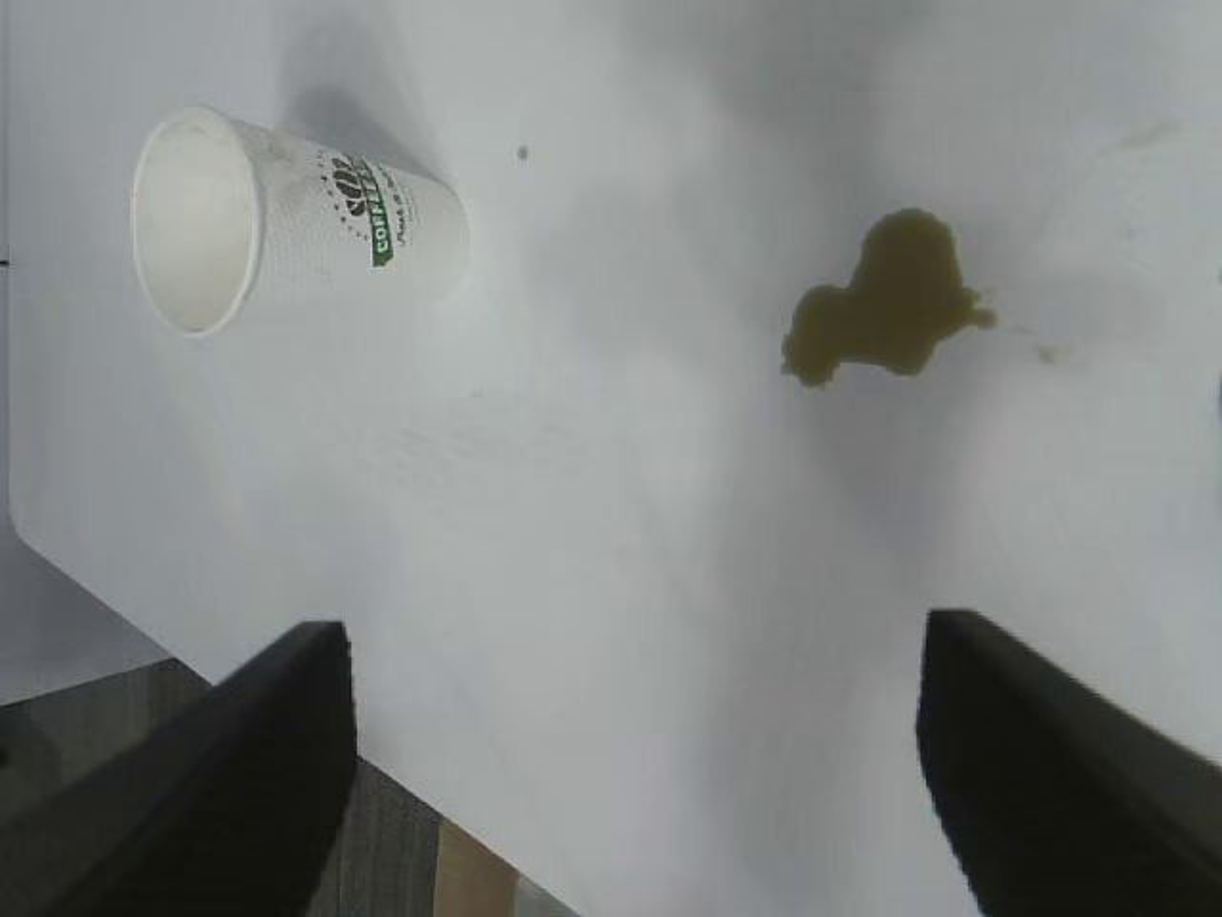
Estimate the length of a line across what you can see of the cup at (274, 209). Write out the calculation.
Real span ≈ 12.3 cm
Opposite edges: (132, 231), (442, 185)
Span in pixels = √((442 − 132)² + (231 − 185)²) = 313 px
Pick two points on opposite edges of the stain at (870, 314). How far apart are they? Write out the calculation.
Real span ≈ 6.7 cm
Opposite edges: (783, 368), (957, 261)
Span in pixels = √((957 − 783)² + (368 − 261)²) = 204 px
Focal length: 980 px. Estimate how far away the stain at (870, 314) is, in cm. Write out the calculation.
Depth = focal length × real span / span in pixels = 980 × 6.7 / 204 = 32.2 cm
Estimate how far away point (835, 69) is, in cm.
31.8
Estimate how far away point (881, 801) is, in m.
0.335
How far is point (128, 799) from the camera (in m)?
0.080
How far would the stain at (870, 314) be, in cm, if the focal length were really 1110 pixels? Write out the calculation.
Depth = focal length × real span / span in pixels = 1110 × 6.7 / 204 = 36.5 cm
